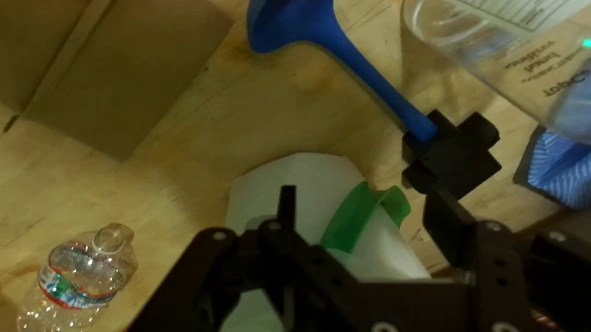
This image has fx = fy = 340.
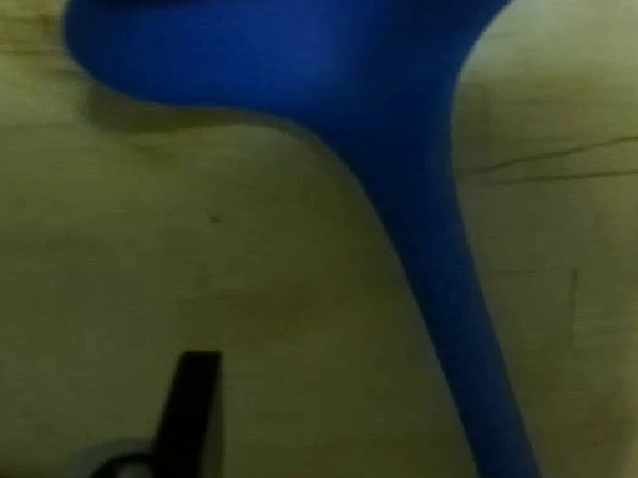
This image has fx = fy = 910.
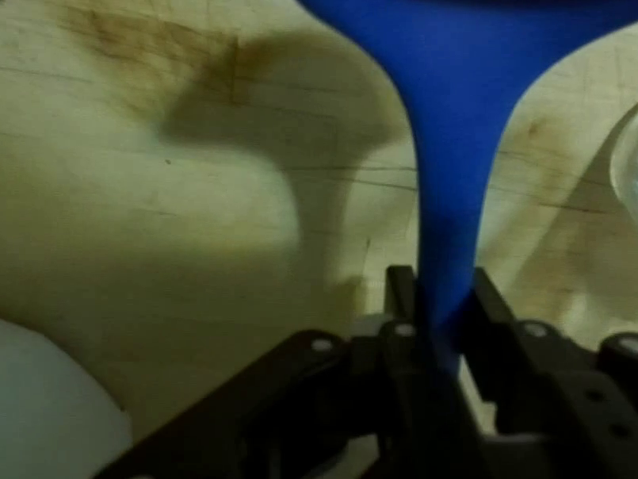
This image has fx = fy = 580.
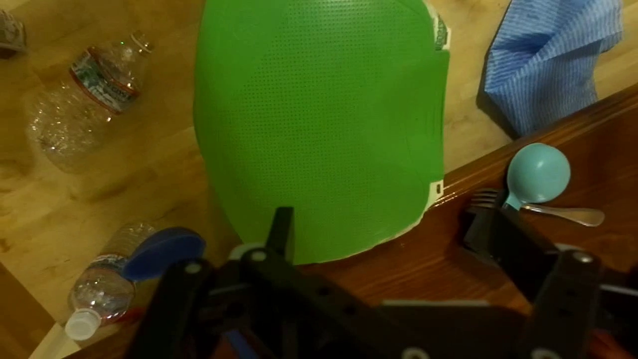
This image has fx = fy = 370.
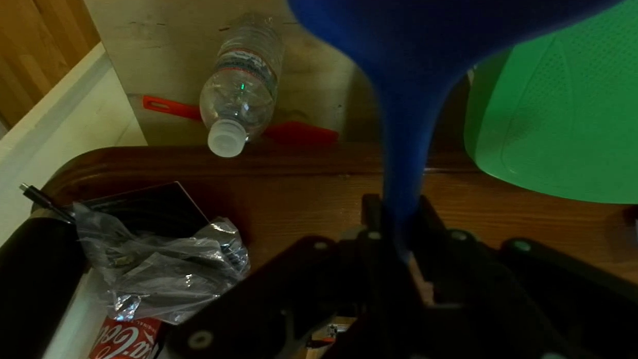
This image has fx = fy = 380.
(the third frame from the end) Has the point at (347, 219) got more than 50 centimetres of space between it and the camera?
no
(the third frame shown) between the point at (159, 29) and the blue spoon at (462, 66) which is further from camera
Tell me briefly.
The point at (159, 29), by depth.
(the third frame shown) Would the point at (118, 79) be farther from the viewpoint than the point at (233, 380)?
yes
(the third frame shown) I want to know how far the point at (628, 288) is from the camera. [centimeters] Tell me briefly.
Around 25.3 centimetres.
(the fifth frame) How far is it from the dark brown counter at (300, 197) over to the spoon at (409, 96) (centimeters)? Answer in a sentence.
My estimate is 29.0 centimetres.
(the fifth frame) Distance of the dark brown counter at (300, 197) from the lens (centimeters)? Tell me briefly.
Close to 39.9 centimetres.
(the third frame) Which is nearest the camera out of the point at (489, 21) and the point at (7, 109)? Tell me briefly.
The point at (489, 21), I think.
